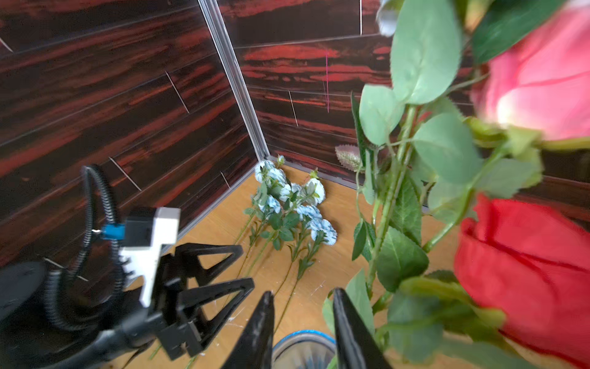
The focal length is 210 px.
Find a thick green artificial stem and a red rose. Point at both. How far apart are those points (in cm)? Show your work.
Thick green artificial stem: pixel (501, 150), depth ≈ 10.6 cm
Red rose: pixel (523, 251), depth ≈ 9.3 cm
Difference in the image plane ≈ 4.5 cm
Depth difference = 10.6 - 9.3 = 1.3 cm
Total distance = sqrt(difference in the image plane^2 + depth difference^2) = sqrt(4.5^2 + 1.3^2) = 4.7 cm
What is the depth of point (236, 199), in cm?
72.5
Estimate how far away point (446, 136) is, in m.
0.12
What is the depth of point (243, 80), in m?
0.72
